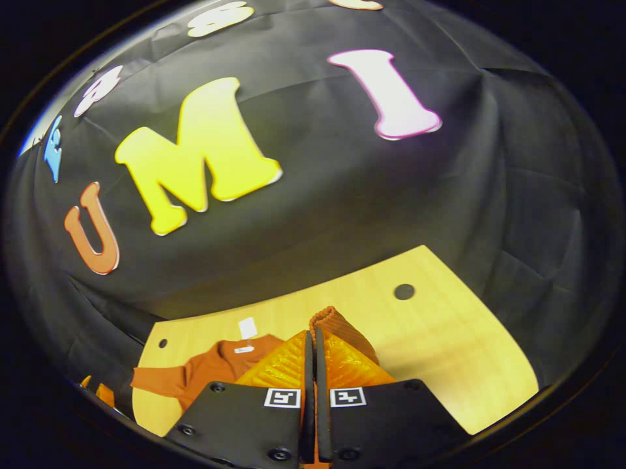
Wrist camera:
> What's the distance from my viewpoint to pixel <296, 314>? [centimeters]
52.2 cm
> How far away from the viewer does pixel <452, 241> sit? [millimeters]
560 mm
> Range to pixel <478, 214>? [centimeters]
51.1 cm
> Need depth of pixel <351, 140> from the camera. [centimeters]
38.3 cm
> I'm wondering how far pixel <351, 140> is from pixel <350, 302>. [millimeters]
430 mm
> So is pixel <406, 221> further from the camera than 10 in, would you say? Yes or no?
yes
